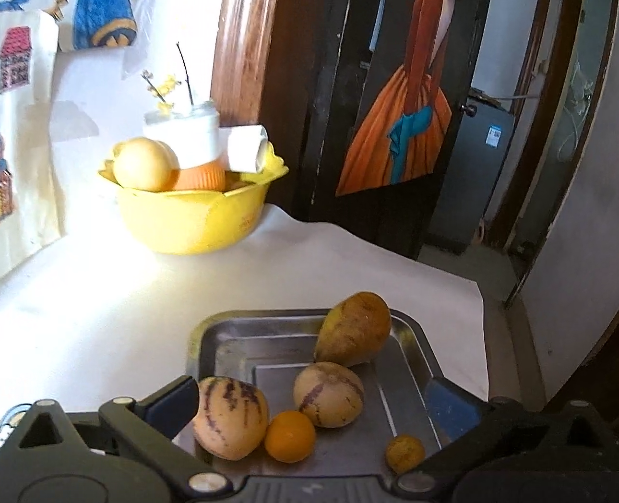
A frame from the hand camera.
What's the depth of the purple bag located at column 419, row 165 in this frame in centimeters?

no purple bag in this image

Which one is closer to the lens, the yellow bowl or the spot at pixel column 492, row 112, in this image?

the yellow bowl

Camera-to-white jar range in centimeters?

approx. 33.0cm

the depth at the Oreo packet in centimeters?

no Oreo packet in this image

